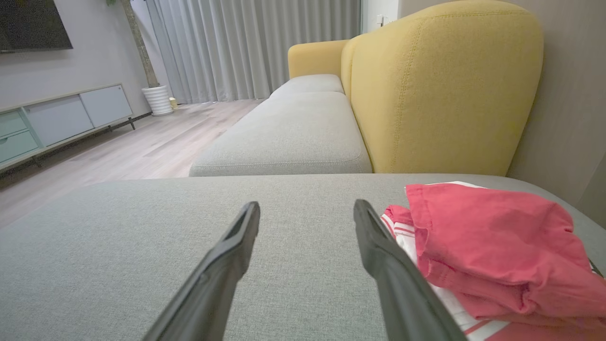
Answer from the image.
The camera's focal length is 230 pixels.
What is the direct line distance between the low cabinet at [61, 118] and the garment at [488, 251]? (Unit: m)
~2.811 m
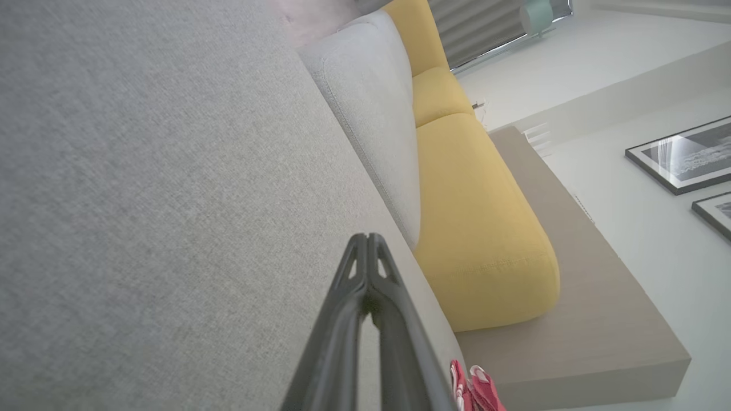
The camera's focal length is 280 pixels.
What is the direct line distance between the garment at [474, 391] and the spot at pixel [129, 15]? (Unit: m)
~0.638 m
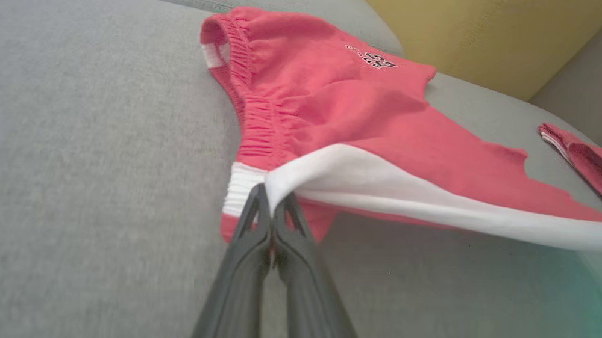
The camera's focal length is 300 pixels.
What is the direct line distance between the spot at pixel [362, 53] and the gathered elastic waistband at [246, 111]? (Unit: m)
~0.217 m
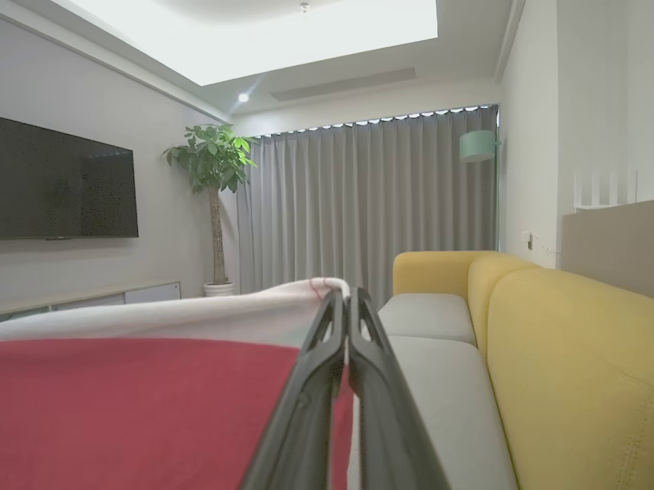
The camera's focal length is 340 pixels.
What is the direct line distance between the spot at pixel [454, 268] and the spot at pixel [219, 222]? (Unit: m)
~2.483 m
